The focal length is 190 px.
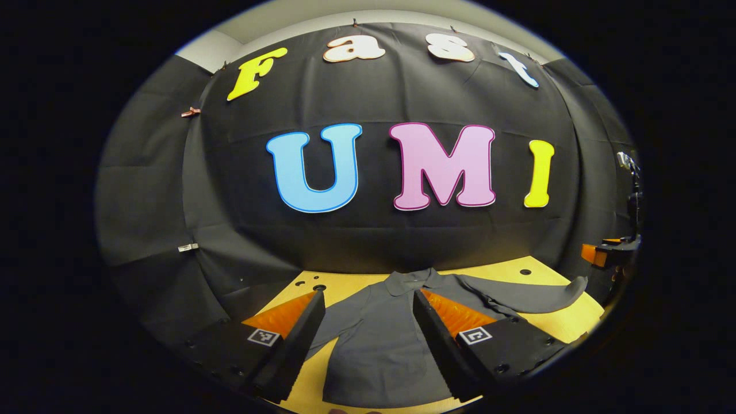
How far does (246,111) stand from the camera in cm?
51.3

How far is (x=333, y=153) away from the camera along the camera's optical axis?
1.799 feet

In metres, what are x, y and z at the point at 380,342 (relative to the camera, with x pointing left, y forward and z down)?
(-0.032, 0.341, 0.358)

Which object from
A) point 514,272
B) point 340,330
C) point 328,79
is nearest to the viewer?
point 340,330

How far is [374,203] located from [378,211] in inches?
1.23

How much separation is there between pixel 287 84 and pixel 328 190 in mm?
505

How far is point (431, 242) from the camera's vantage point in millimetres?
623

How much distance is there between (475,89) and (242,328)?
782mm

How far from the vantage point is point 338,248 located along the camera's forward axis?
0.671 meters

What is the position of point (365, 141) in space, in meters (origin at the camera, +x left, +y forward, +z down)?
(0.004, 0.531, -0.248)

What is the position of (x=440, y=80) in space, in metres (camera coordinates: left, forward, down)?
(-0.241, 0.421, -0.496)

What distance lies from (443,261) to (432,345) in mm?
632

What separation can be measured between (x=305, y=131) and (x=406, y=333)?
2.417 feet

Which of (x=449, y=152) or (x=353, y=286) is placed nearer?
(x=449, y=152)

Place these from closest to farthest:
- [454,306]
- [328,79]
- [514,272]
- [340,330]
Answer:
[454,306]
[340,330]
[328,79]
[514,272]

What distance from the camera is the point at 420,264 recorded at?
0.666m

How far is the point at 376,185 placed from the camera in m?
0.573

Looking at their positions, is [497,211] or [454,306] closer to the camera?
[454,306]

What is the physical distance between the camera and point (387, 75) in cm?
44.3

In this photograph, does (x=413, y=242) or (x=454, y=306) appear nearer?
(x=454, y=306)

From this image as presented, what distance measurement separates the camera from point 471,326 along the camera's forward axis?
0.078m

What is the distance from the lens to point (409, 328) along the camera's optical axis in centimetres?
37.6

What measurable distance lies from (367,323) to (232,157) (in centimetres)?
82.9
